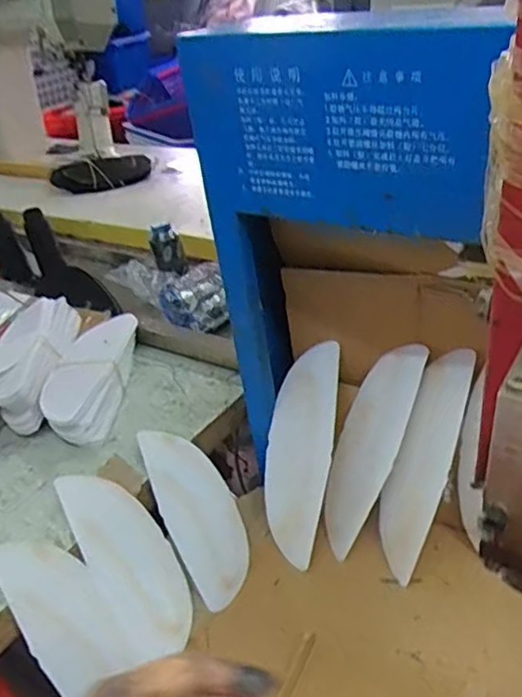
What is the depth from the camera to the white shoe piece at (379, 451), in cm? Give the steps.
Edge pixels: (414, 343), (335, 558)
True size across the line of sight ~ 22.5 cm
Apparent size = sqrt((414 - 335)**2 + (558 - 343)**2) = 229 px
Focal length ~ 600 px
Distance = focal length * true size / apparent size = 600 * 22.5 / 229 = 59.0 cm
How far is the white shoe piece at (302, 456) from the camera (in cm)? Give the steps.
Edge pixels: (327, 340), (295, 568)
True size across the line of sight ~ 23.1 cm
Apparent size = sqrt((327 - 295)**2 + (568 - 340)**2) = 230 px
Distance = focal length * true size / apparent size = 600 * 23.1 / 230 = 60.3 cm
